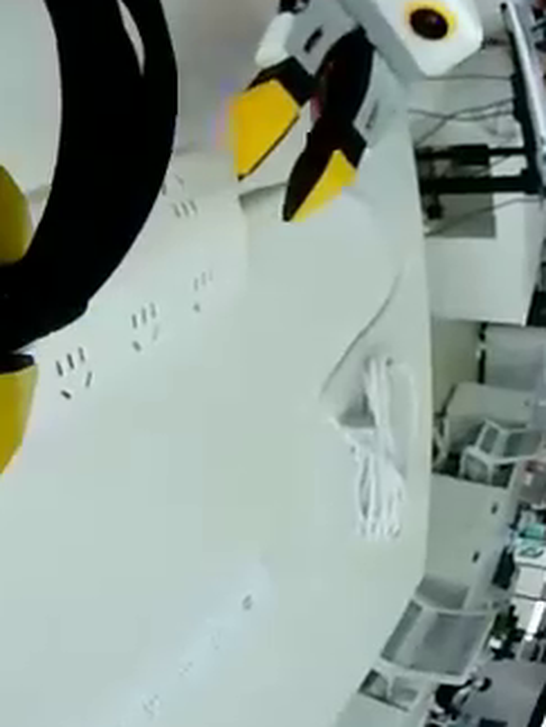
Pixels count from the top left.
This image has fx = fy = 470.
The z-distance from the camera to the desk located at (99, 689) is 26.8 cm.
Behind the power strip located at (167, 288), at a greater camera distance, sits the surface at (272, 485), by 16.4 cm.
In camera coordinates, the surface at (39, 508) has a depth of 22.4 cm.
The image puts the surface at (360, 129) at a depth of 24.3 cm.
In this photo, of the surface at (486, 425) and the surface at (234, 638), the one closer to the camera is the surface at (234, 638).
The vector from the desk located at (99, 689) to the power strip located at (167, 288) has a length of 28.7 cm.
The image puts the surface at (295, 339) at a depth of 40.2 cm.
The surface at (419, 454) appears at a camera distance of 72.2 cm.
